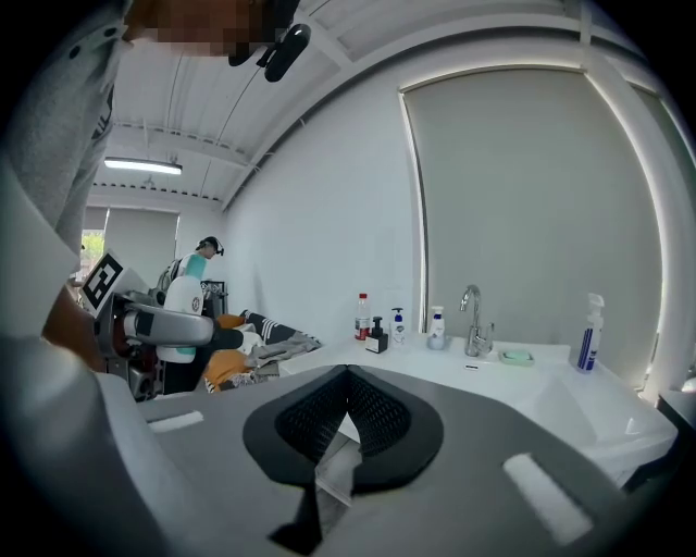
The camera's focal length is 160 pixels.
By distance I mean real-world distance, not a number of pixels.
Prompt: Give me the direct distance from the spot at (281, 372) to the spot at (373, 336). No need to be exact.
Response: The spot at (281, 372) and the spot at (373, 336) sit about 14 in from each other.

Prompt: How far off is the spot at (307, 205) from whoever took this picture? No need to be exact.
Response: The range from the camera to the spot at (307, 205) is 48 in.

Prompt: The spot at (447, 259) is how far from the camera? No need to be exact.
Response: Along the camera's viewing axis, the spot at (447, 259) is 31 in out.

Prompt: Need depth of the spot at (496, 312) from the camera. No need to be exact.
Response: The spot at (496, 312) lies at roughly 25 in from the camera.

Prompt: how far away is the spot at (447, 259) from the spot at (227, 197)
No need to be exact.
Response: The vector from the spot at (227, 197) to the spot at (447, 259) has a length of 157 in.

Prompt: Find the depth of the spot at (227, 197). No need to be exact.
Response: The range from the camera to the spot at (227, 197) is 110 in.

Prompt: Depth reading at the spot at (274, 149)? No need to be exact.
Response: Relative to the camera, the spot at (274, 149) sits at a depth of 67 in.

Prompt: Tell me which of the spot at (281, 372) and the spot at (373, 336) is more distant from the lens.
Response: Comparing how far the spot at (281, 372) and the spot at (373, 336) are from the camera, the farther is the spot at (373, 336).

